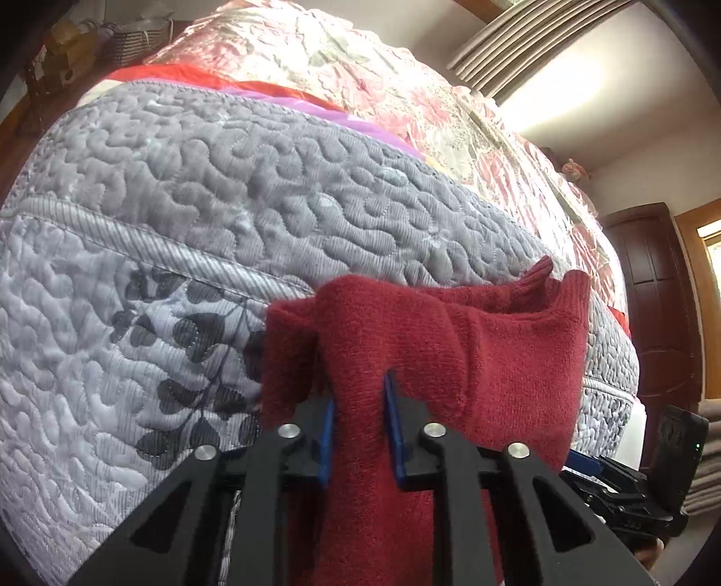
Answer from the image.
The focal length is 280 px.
Does the spot at pixel (157, 453) or the grey quilted bedspread at (180, 226) sit farther from the camera? the grey quilted bedspread at (180, 226)
Is there a dark red knit sweater in this image? yes
Distance of the pink floral cover at (361, 68) from the lens? No need to be exact. 552 mm
